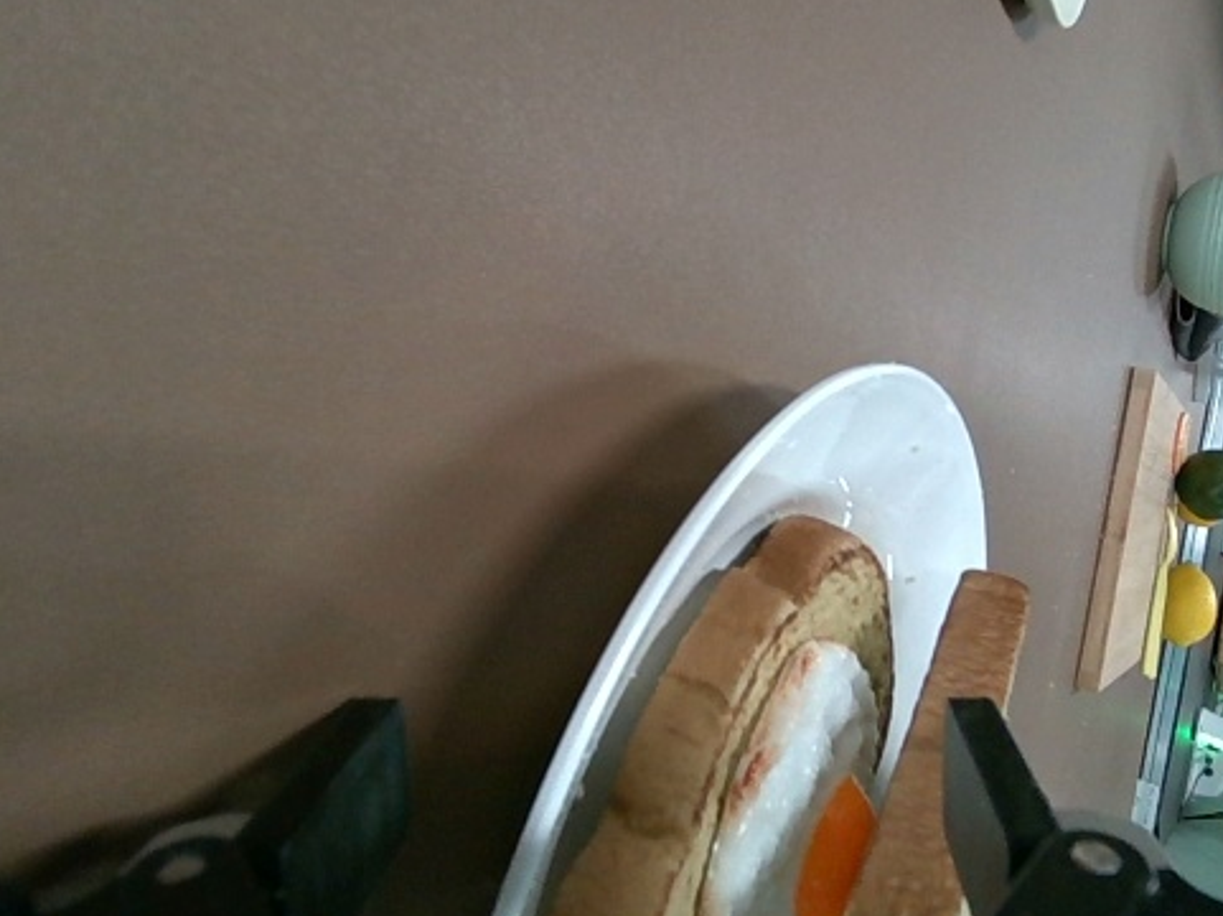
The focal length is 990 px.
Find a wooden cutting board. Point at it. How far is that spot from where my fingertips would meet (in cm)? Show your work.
Where the fingertips would meet: pixel (676, 724), depth: about 16.4 cm
Wooden cutting board: pixel (1145, 466), depth: about 76.1 cm
Ahead = object depth - fingertip depth = 76.1 - 16.4 = 59.7 cm
Right of the fingertips: about 32.5 cm
Down from the fingertips: about 2.7 cm
Total distance = sqrt(ahead^2 + right^2 + down^2) = sqrt(59.7^2 + 32.5^2 + 2.7^2) = 68.0 cm
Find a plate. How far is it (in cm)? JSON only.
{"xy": [868, 454], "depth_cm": 23.6}
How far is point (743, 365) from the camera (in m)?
0.23
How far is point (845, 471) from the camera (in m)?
0.23
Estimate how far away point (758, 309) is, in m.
0.23
